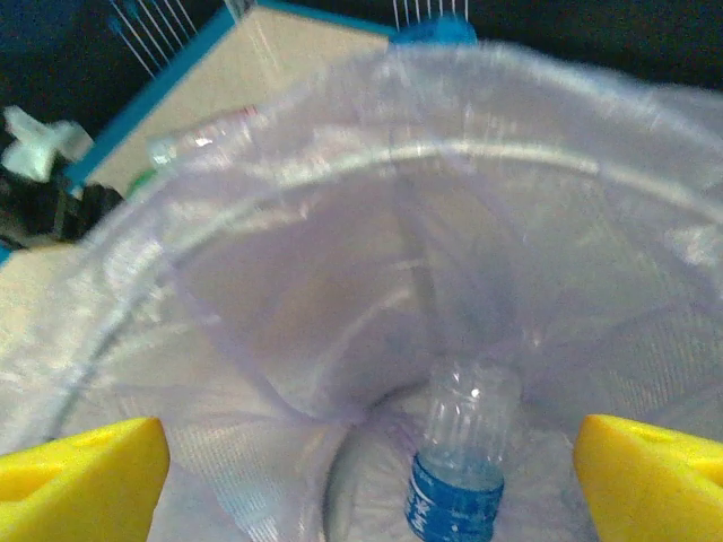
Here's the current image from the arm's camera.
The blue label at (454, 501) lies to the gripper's right.
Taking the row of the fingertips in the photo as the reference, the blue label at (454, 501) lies below it.
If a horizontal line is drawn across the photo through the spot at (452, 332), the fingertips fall below it.
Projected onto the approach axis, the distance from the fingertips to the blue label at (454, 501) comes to 4.8 inches.
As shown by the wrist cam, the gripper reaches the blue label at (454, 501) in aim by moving down.
